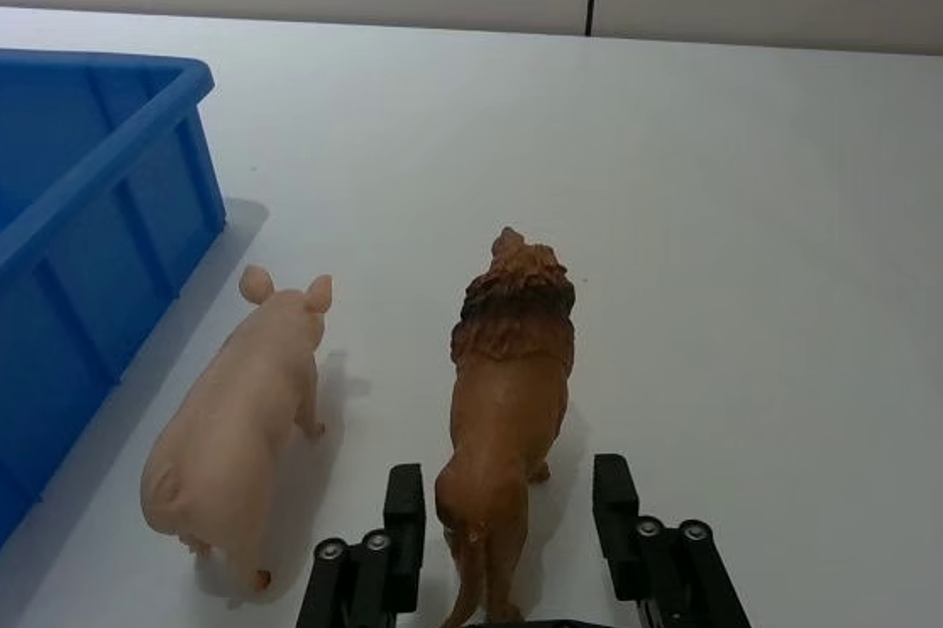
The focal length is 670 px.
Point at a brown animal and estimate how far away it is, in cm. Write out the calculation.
Location: (513, 337)
Edge pixels: (450, 428), (554, 439)
Apparent span = sqrt((554 - 450)^2 + (439 - 428)^2) = 105 px
Real span: about 2.6 cm
Distance = focal length * real span / apparent span = 670 * 2.6 / 105 = 16.6 cm
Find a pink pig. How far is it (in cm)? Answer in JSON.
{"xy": [212, 464], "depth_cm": 15.3}
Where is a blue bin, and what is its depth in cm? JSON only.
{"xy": [88, 210], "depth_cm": 20.6}
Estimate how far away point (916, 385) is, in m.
0.242
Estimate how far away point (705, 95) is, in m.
0.420
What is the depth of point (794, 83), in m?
0.434
